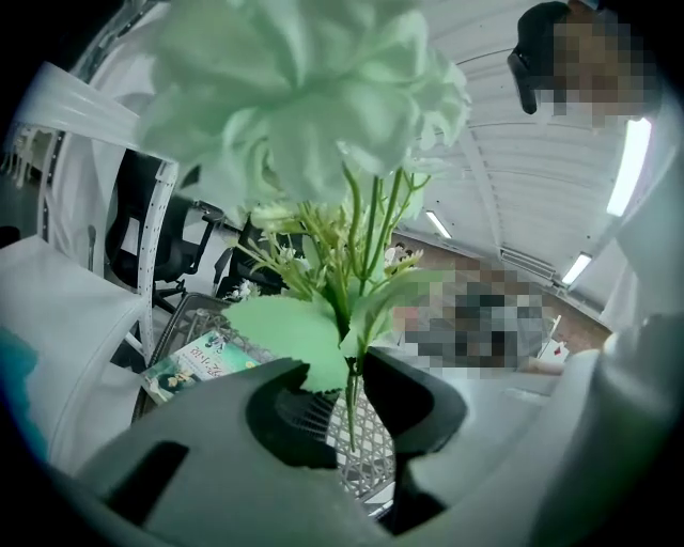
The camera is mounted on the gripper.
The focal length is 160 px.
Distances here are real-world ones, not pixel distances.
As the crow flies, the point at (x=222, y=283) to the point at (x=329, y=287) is 1.06 metres.
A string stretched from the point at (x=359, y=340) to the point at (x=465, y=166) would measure 2.89 metres.
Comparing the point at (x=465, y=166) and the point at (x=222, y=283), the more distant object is the point at (x=465, y=166).
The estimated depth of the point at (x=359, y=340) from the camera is 0.09 metres.
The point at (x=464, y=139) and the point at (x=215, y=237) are 4.17 metres apart.
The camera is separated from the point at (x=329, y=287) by 0.10 metres.
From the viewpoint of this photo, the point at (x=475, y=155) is 1.46 metres away.
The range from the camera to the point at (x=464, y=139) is 1.31 metres.
